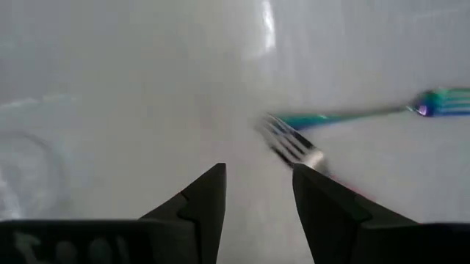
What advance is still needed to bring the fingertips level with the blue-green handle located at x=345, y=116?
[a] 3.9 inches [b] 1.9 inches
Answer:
a
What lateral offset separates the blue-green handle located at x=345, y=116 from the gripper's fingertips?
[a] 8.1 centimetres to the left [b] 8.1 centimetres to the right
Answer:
b
